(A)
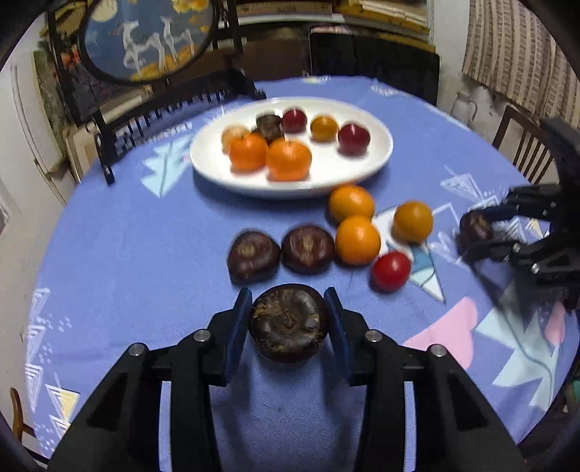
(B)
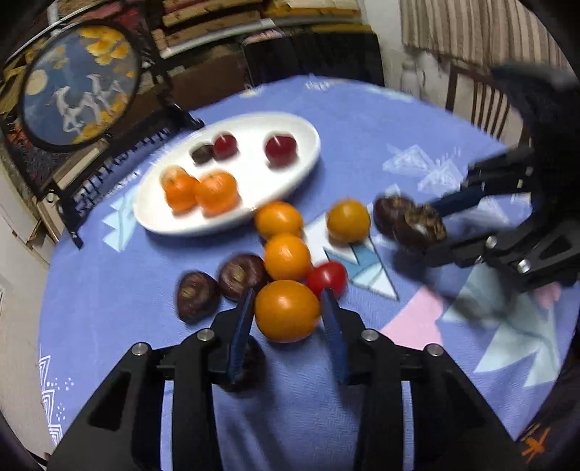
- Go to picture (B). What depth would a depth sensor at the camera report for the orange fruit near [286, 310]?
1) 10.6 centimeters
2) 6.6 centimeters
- 1
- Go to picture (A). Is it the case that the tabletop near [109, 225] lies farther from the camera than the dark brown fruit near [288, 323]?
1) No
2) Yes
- 2
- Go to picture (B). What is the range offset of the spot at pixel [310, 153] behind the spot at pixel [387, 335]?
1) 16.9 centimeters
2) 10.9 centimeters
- 2
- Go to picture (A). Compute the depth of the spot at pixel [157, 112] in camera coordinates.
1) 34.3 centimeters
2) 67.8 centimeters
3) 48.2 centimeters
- 1
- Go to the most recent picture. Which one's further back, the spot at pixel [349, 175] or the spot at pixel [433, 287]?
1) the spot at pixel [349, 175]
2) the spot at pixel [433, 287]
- 1
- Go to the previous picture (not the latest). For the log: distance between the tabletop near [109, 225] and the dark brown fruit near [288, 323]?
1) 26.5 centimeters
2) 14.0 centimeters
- 1
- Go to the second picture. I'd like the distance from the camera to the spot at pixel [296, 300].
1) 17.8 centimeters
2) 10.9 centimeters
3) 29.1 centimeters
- 2
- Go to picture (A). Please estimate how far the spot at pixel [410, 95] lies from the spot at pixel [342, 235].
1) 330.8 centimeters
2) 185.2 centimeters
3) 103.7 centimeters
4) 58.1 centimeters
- 4
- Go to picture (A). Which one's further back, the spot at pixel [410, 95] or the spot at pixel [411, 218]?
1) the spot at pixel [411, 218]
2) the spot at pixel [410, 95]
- 2
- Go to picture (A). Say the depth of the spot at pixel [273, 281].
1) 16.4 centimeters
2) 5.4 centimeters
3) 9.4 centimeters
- 1
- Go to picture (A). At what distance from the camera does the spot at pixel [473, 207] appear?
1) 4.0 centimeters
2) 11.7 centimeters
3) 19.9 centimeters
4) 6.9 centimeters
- 3
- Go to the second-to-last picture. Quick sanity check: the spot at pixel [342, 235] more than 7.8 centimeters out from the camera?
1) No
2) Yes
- 2
